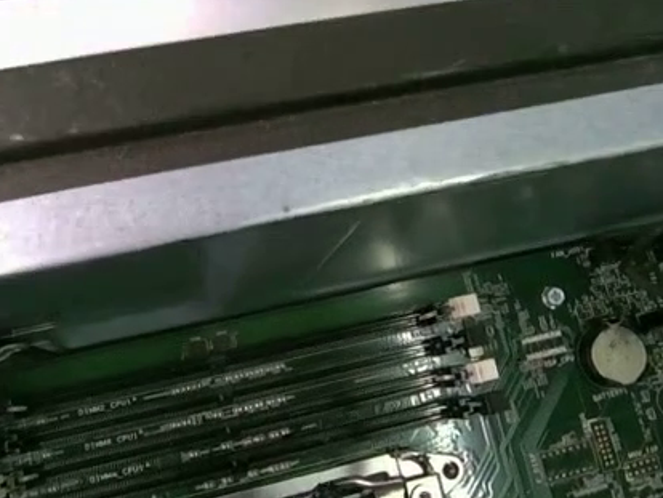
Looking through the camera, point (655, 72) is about 7.0cm away.
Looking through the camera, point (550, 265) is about 23.3cm away.
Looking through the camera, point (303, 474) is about 19.6cm away.
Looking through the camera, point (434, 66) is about 6.4cm away.
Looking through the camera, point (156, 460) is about 18.9cm away.
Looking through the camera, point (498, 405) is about 19.7cm away.
